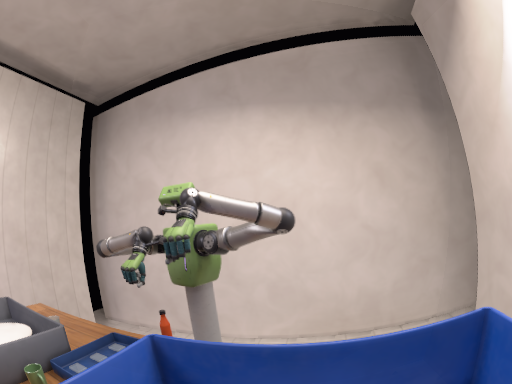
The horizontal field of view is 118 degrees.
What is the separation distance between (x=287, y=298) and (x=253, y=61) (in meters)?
2.701

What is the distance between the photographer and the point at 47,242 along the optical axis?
213.9 centimetres

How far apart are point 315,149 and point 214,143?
1112mm

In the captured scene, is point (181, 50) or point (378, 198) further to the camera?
point (181, 50)

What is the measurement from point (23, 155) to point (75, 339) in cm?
232.3

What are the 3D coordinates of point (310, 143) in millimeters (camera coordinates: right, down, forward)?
(554, -493, 2442)

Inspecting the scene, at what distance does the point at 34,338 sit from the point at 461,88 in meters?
3.105

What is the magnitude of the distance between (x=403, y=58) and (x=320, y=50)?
100.0cm

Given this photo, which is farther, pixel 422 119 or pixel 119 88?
pixel 119 88

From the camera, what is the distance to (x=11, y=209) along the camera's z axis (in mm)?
1719

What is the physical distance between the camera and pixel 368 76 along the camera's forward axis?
2.326 metres

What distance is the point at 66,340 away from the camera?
2.275 feet

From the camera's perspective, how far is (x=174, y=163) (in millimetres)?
2837

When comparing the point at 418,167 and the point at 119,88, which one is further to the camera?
the point at 119,88

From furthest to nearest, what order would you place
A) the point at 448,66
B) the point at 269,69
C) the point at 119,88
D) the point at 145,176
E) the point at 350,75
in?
the point at 119,88, the point at 145,176, the point at 269,69, the point at 350,75, the point at 448,66

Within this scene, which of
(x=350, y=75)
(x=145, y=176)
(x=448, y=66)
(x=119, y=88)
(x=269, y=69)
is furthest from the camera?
(x=119, y=88)

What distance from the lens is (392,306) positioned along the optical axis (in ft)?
6.806

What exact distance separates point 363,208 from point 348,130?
0.800 m

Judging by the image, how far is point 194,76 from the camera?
9.472 feet

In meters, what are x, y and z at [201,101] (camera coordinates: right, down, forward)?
(-0.661, -1.098, 2.818)

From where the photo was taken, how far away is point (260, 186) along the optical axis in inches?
100.00

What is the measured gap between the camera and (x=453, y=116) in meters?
2.035

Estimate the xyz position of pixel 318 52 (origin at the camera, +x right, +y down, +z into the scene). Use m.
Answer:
(0.724, -1.615, 2.492)
